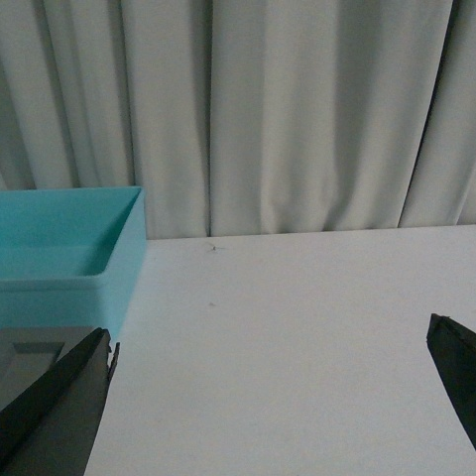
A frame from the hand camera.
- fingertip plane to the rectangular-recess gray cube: 0.186 meters
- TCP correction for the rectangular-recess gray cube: Left by 0.194 meters, down by 0.199 meters
